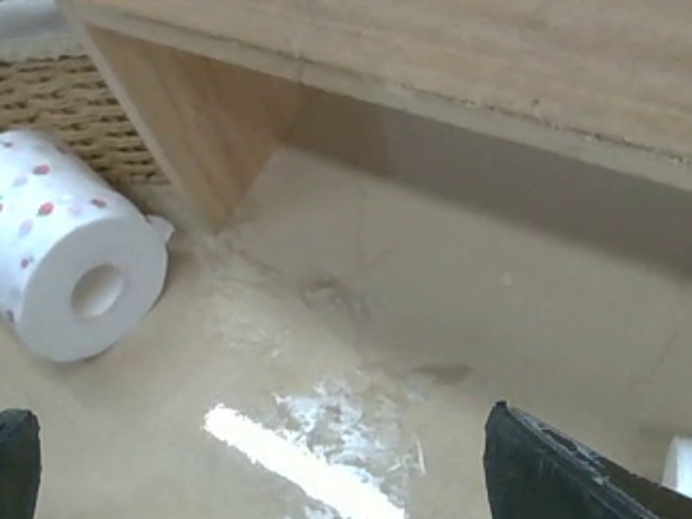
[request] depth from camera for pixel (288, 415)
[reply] 50.2cm.
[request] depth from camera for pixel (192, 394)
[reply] 52.3cm.
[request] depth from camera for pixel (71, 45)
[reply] 49.6cm.
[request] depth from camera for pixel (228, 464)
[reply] 49.3cm.
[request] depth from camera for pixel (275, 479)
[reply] 48.3cm.
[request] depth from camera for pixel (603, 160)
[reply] 30.4cm.
